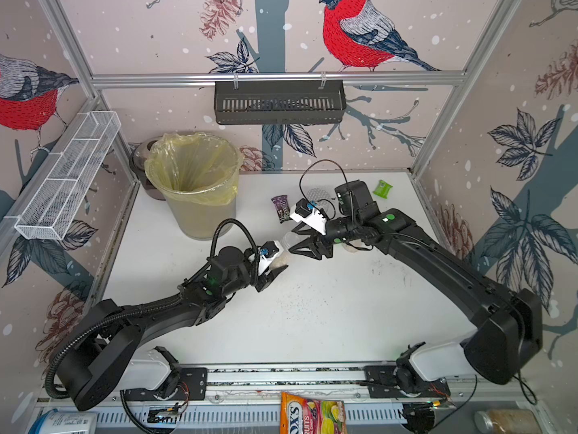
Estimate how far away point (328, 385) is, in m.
0.76
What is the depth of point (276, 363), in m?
0.79
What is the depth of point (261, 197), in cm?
113.0
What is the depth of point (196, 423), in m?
0.71
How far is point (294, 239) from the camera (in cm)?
77.5
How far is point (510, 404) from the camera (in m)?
0.74
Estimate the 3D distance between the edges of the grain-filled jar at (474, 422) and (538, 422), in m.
0.13
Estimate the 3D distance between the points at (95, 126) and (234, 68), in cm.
48.6
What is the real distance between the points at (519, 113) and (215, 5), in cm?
84.3
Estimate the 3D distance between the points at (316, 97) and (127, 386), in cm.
90.0
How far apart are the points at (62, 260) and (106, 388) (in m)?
0.55
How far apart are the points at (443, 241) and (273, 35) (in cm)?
92.8
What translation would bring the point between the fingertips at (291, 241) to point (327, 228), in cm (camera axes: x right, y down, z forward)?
7.4, -4.1, -7.5
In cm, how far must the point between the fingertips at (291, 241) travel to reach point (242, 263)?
16.1
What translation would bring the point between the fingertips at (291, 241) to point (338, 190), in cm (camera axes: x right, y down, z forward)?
8.9, -12.8, -11.4
